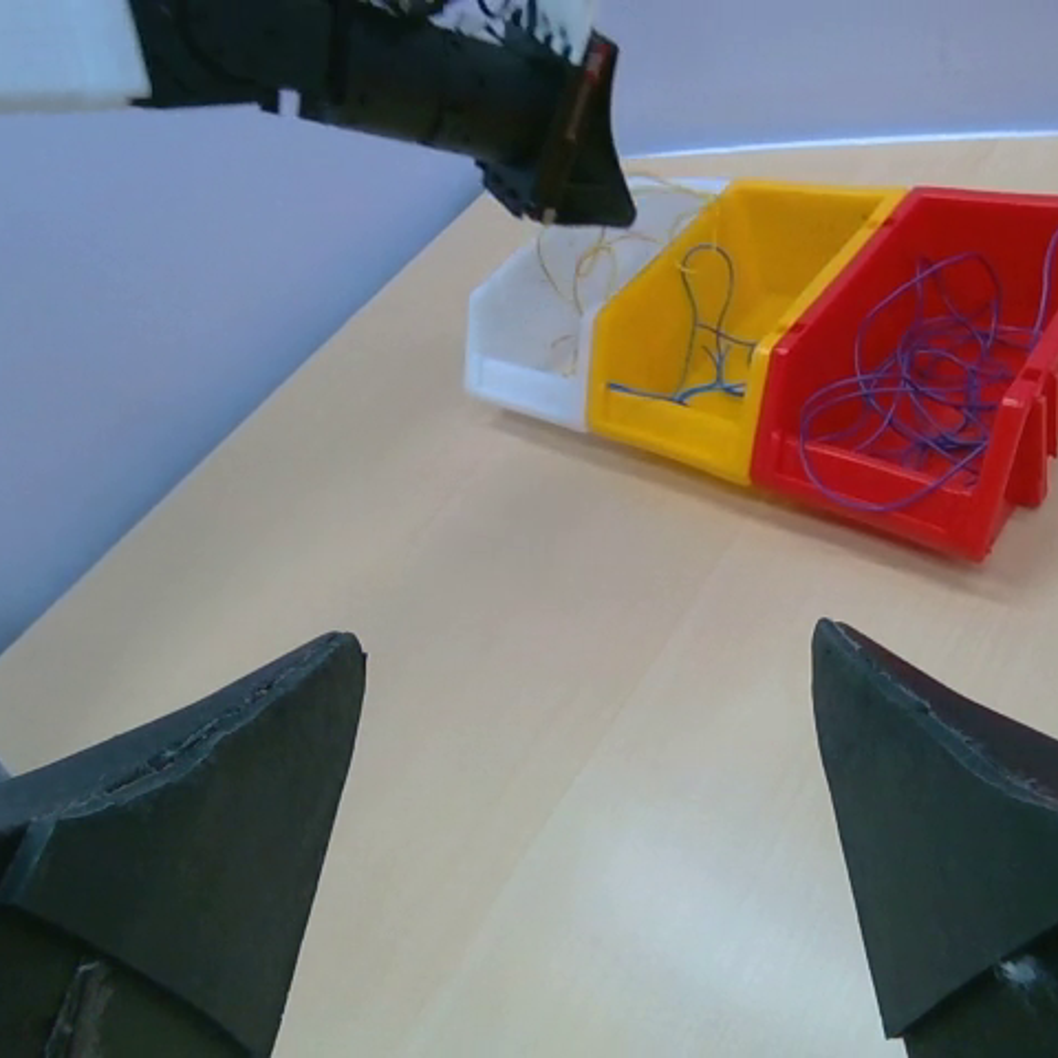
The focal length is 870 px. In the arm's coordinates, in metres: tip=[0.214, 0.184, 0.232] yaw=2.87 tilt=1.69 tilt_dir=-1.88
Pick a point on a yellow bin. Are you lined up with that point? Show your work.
Yellow bin: at (686, 340)
Going straight down, the gripper lands at: (847, 1035)
Gap right in the image ≈ -0.016 m
Gap up in the image ≈ 0.374 m
Image right, in the arm's axes = (cos(yaw), sin(yaw)) = (cos(2.87), sin(2.87)) = (-0.963, 0.268)
Image up, in the arm's axes = (-sin(yaw), cos(yaw)) = (-0.268, -0.963)
Move = gap right * image right + gap up * image up = -0.016 * (-0.963, 0.268) + 0.374 * (-0.268, -0.963) = (-0.085, -0.364) m
New position = tip + move = (0.214, 0.184) + (-0.085, -0.364) = (0.129, -0.180) m
Length of the move = sqrt((-0.085)^2 + (-0.364)^2) = 0.374 m
Lined up (within 0.02 m)? 0.374 >= 0.02, so no
